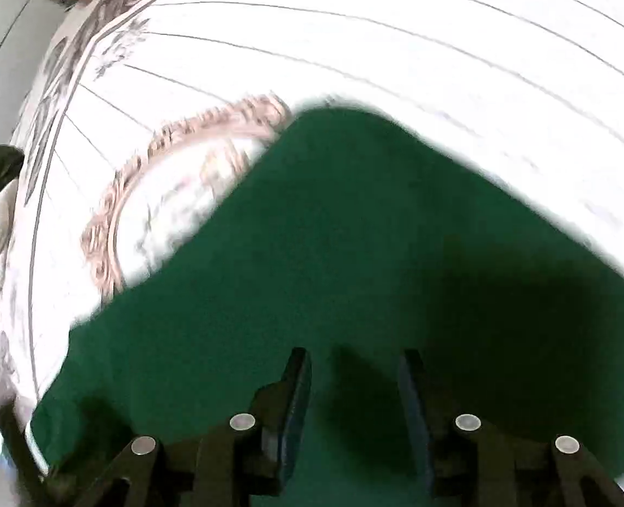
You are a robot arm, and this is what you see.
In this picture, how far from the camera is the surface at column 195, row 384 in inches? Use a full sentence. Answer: Measured from the camera, the surface at column 195, row 384 is 5.8 inches away.
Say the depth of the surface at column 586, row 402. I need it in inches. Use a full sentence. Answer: Looking through the camera, the surface at column 586, row 402 is about 3.4 inches away.
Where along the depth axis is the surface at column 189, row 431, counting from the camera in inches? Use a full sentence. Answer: The surface at column 189, row 431 has a depth from the camera of 5.7 inches.
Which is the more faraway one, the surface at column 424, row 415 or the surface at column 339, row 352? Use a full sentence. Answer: Of the pair the surface at column 424, row 415 and the surface at column 339, row 352, the one farther out is the surface at column 339, row 352.
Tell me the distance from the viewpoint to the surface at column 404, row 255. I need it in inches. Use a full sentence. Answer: The image puts the surface at column 404, row 255 at a depth of 5.1 inches.
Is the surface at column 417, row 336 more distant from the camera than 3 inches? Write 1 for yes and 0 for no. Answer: 1
